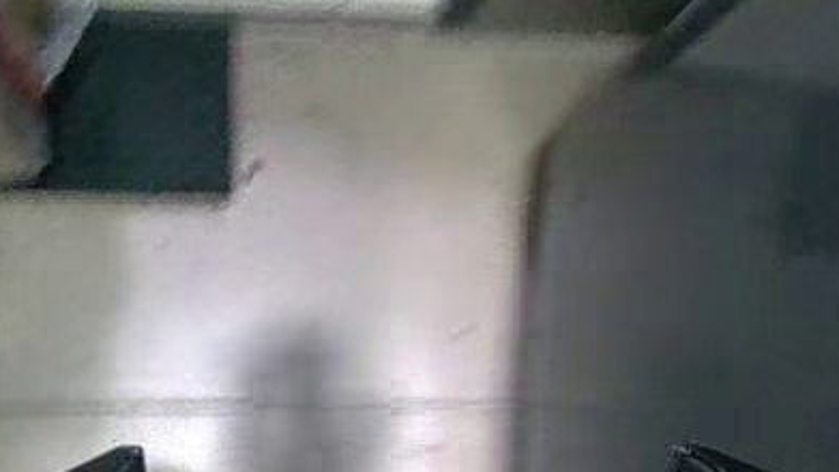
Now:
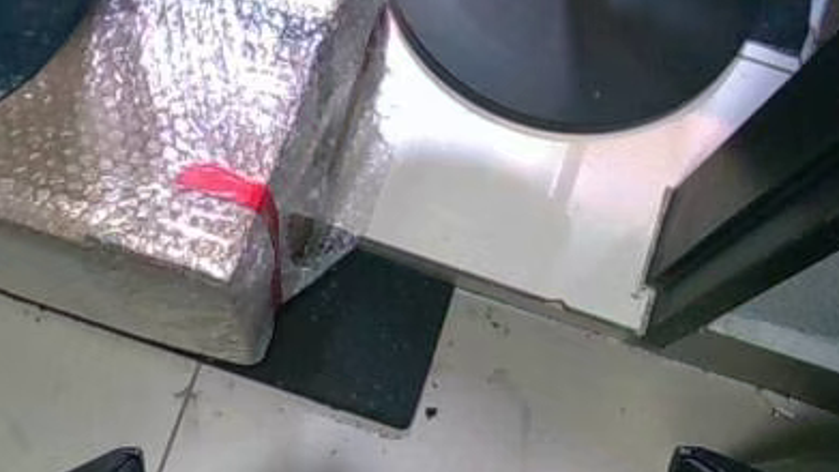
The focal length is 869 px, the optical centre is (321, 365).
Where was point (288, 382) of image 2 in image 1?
[88, 182]
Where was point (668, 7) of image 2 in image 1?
out of view
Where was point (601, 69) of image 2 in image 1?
out of view
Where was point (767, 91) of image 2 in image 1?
out of view
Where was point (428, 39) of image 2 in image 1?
out of view
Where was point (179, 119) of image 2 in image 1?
out of view
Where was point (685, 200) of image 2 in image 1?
out of view
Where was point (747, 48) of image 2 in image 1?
out of view
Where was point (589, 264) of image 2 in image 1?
out of view
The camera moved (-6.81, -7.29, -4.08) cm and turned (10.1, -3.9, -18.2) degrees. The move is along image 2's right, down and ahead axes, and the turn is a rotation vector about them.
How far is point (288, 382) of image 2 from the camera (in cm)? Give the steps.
In image 1: (88, 182)
Lens distortion: small
With the camera's turn undone = (88, 182) rotated by (-10.1, 3.9, 18.2) degrees = (197, 285)
Shift in y = 285 − 382 = -97 px
Pixels from centre = 285 − 365 = -80 px
Depth = (focal length × move down − pixels from centre × move ahead) / shift = (869 × (-7.29) − (-80) × (-4.08)) / (-97) = (-6335.01 − 326.4) / (-97) = -6661.41 / (-97) = 68.7 cm
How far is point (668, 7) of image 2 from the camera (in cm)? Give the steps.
In image 1: out of view, so can't triangulate
Estimated depth ≈ 72.3 cm
